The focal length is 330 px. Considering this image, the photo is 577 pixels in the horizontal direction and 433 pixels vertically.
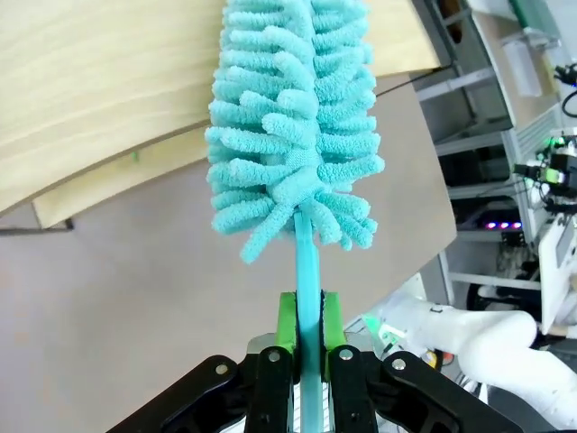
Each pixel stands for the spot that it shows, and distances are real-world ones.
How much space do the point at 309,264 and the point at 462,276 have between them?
2332 mm

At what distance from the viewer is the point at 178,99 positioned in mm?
167

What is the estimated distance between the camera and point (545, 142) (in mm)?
1536

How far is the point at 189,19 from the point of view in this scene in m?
0.168

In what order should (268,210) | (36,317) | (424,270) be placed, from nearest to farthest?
1. (268,210)
2. (36,317)
3. (424,270)

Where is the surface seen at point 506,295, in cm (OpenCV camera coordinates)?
(157.8, 53.6, 197.2)

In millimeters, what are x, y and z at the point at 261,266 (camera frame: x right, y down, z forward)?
(-48, 77, 556)

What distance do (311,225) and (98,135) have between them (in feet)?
0.394

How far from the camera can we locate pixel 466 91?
7.919ft

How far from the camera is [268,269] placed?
56.2cm

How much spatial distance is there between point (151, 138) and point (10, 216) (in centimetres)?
40.8

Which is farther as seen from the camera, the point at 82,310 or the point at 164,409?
the point at 82,310

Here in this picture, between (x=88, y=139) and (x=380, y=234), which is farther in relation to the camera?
(x=380, y=234)

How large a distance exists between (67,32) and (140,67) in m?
0.054

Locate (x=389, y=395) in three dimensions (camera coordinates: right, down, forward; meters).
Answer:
(0.032, 0.055, 0.090)

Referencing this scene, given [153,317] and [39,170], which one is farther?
[153,317]

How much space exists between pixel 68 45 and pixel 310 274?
0.593 ft

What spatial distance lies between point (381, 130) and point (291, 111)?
0.617 metres

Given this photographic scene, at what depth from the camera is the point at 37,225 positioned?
391mm

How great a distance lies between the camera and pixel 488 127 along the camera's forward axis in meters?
2.215

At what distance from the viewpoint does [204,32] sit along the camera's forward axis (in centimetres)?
17.3

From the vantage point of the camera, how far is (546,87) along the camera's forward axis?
1.364m

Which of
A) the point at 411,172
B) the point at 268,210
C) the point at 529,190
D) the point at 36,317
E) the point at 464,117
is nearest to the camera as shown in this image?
the point at 268,210
